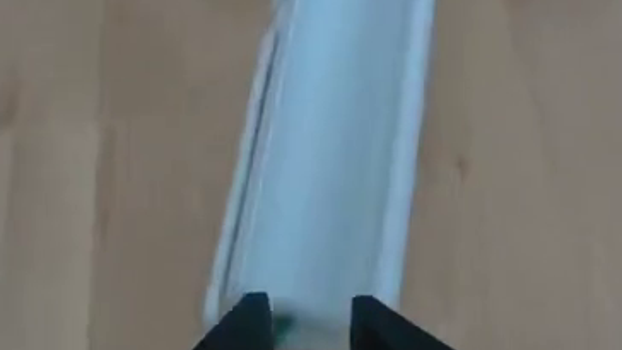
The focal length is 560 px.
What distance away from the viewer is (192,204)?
0.727 ft

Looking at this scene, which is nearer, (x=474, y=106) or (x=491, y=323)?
(x=491, y=323)

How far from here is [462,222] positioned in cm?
20.7

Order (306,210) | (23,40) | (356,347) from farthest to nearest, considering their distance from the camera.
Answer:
(23,40)
(306,210)
(356,347)

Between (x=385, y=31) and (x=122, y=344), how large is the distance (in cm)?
15.8

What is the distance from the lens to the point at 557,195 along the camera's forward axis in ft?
0.68

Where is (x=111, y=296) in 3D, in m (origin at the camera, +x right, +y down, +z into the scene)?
(-0.079, 0.048, 0.211)

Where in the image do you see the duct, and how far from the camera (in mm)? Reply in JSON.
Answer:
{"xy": [340, 137], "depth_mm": 201}

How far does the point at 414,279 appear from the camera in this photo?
19.9 centimetres

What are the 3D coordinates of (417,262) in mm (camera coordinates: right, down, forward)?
(38, 31, 202)

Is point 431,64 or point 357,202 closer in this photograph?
point 357,202

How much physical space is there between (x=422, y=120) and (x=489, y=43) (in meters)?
0.04

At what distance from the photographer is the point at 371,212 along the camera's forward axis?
19.2 cm

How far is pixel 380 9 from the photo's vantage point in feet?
0.75

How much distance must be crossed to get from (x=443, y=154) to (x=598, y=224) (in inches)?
2.27

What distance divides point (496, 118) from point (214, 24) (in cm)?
12.7

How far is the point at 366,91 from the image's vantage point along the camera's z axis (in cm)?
21.2

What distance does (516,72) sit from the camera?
9.14 inches
